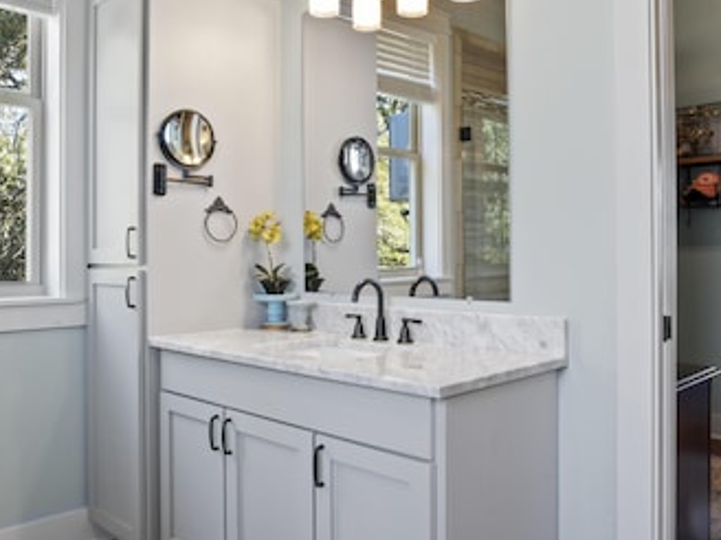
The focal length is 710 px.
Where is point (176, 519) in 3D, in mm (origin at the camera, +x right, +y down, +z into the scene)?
(-607, 831, 2414)

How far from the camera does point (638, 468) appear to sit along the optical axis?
70.2 inches

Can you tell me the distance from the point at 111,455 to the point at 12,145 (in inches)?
47.5

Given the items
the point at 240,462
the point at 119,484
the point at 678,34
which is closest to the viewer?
the point at 240,462

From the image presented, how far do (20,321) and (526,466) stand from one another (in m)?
1.85

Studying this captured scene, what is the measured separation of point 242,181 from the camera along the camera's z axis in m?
2.75

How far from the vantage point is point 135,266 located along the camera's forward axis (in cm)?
252

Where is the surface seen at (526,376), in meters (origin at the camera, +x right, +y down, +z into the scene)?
(0.43, 0.28, 1.83)

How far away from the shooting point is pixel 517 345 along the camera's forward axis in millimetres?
2054

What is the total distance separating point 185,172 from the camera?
8.42ft

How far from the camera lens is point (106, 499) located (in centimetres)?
270

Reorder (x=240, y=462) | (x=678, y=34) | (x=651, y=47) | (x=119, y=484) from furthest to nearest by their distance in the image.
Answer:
(x=678, y=34), (x=119, y=484), (x=240, y=462), (x=651, y=47)

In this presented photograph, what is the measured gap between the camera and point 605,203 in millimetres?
1854

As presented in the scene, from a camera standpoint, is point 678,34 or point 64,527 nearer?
point 64,527

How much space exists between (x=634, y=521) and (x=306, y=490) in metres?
0.85

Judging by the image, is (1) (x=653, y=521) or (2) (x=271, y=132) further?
(2) (x=271, y=132)

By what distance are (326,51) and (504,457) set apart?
5.41 ft

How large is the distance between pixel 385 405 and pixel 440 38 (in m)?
1.23

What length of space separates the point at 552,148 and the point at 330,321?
1.08m

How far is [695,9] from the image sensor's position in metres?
4.17

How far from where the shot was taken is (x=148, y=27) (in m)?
2.46

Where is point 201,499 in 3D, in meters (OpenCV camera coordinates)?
(-0.50, 0.73, 2.29)

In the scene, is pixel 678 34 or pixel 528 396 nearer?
pixel 528 396
